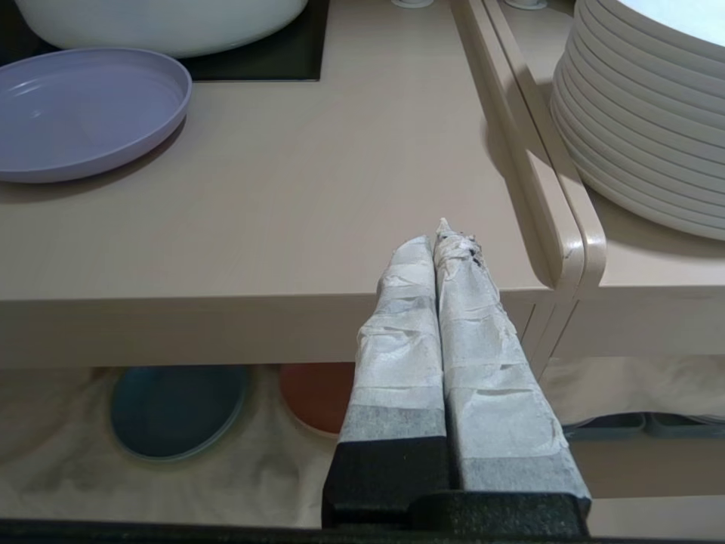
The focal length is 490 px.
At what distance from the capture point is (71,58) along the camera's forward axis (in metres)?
0.445

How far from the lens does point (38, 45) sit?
477 millimetres

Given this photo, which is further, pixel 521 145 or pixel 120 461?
pixel 120 461

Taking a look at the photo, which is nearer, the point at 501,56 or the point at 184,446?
the point at 501,56

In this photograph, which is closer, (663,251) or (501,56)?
(663,251)

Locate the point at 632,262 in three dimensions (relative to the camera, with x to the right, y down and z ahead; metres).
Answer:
(0.174, -0.006, 0.301)

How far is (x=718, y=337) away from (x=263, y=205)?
0.324m

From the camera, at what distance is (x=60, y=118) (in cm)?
39.9

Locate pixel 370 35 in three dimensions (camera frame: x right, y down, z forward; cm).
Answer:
(0.9, -23.7, 48.8)

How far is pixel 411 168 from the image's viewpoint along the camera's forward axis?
0.360 metres

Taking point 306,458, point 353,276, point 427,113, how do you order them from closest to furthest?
point 353,276 → point 427,113 → point 306,458

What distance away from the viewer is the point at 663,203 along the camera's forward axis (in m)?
0.294

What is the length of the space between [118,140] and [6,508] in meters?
0.539

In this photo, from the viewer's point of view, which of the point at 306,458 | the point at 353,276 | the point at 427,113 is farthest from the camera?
the point at 306,458

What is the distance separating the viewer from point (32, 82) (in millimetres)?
433

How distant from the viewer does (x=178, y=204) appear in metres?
0.342

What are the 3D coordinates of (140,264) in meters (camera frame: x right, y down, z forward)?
(-0.136, -0.004, 0.310)

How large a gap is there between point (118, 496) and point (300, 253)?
0.519m

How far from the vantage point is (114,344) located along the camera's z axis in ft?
1.060

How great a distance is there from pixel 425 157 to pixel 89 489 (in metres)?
0.600

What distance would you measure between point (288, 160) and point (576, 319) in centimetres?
23.2

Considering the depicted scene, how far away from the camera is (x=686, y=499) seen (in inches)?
19.09

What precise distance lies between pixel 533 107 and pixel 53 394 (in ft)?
2.337
